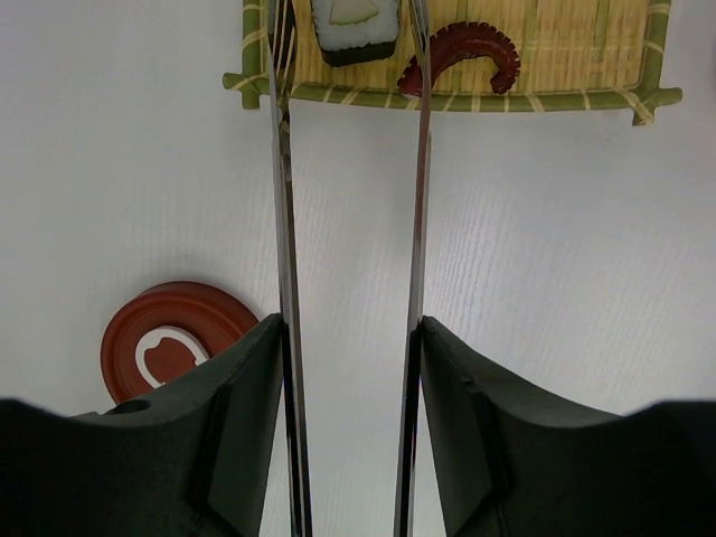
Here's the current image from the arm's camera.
(1) Between the spot at (236,190) and the spot at (335,499), what's closest to the camera?
Solution: Pretty sure it's the spot at (236,190).
(2) Depth difference? the spot at (363,320) vs. the spot at (395,31). Roughly is fine.
Solution: Something like 7 centimetres.
(3) The spot at (634,326) is how far from the camera? Roughly is fine.
Solution: Approximately 26 centimetres.
(4) Along the viewing direction, how far away is the spot at (118,237)? Roughly is fine.
Solution: About 28 centimetres from the camera.
